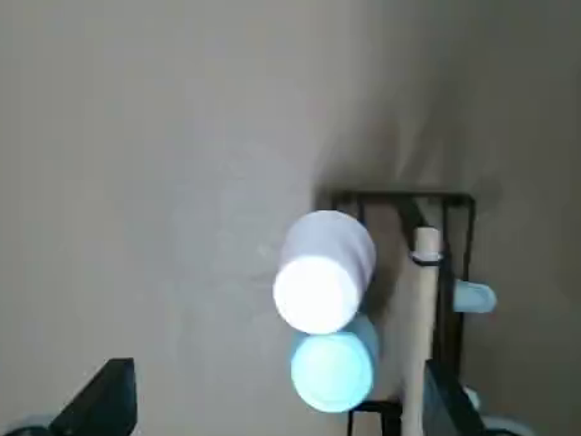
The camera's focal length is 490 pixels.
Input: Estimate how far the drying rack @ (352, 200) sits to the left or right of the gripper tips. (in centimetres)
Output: Right: 4.5 centimetres
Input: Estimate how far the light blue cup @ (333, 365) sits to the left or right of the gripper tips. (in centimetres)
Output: Right: 2.2 centimetres
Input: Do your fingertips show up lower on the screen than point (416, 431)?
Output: Nope
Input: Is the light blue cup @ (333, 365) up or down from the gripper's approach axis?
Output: Down
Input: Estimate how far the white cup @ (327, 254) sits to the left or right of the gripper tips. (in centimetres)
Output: Right: 1.8 centimetres
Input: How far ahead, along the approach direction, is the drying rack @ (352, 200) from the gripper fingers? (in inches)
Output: 12.8 inches
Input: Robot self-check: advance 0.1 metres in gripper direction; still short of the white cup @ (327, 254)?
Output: Yep
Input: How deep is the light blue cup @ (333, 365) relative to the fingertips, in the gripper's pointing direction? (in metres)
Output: 0.168 metres
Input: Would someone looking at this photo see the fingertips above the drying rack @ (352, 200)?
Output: Nope
